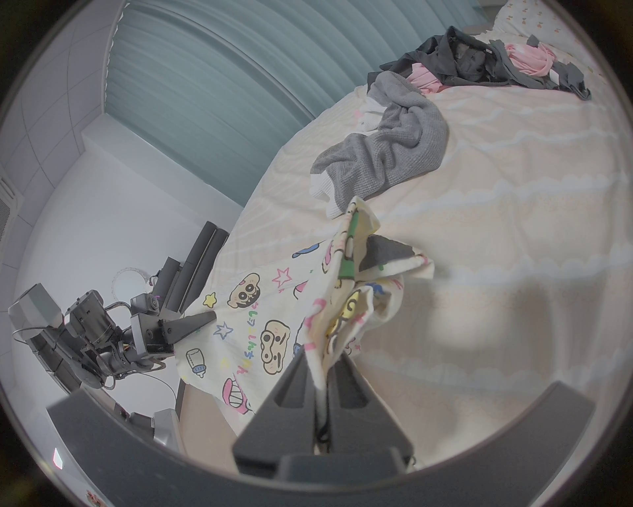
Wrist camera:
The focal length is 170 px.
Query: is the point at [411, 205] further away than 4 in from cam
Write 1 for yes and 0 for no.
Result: 1
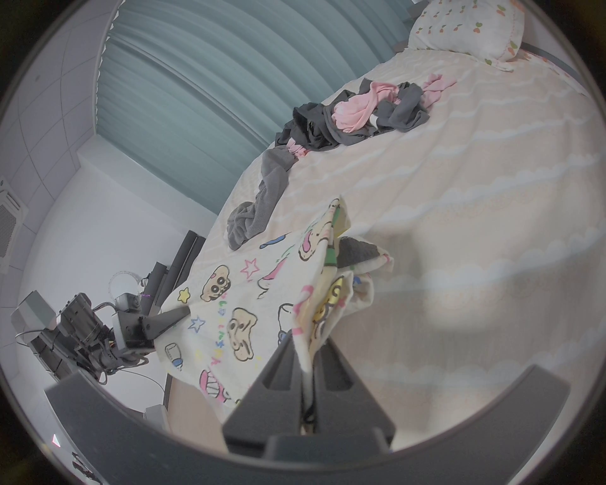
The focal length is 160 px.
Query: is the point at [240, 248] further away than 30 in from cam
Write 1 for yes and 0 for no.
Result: 0
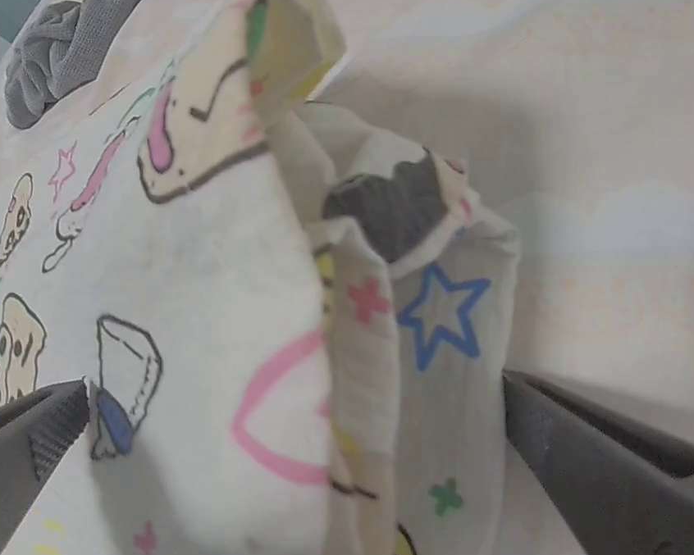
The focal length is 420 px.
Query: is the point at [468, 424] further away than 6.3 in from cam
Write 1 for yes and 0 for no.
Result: 0
